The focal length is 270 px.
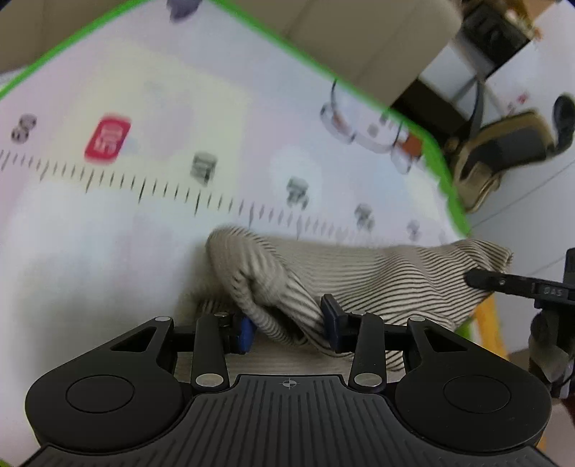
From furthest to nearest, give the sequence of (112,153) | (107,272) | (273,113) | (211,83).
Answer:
1. (273,113)
2. (211,83)
3. (112,153)
4. (107,272)

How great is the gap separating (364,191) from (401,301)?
231mm

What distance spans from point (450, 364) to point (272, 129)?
31.2 cm

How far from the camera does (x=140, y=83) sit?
9.10 inches

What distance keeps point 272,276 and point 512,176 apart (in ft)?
5.050

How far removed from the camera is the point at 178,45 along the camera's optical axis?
0.838ft

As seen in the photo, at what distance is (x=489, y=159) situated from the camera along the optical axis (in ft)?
2.815

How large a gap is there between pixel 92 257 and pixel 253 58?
32.3cm

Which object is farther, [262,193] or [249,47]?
[249,47]

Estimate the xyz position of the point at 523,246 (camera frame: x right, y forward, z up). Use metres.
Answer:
(1.165, 0.991, -0.028)

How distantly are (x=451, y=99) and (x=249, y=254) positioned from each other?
999mm

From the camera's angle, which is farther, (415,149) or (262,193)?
(415,149)

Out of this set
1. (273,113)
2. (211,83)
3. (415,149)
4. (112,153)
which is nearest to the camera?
(112,153)

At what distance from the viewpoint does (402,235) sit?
1.200ft

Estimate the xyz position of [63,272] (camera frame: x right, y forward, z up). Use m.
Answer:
(-0.161, 0.144, -0.023)

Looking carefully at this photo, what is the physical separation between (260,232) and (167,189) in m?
0.091

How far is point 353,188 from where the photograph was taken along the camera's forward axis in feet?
1.142

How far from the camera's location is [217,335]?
3.54 inches

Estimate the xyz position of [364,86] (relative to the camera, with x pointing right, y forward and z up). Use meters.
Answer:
(0.157, 0.493, 0.322)

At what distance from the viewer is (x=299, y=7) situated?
0.971 feet

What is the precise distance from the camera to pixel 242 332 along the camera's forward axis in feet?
0.355

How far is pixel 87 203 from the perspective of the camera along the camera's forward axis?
6.76 inches

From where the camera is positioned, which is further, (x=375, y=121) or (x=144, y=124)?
(x=375, y=121)
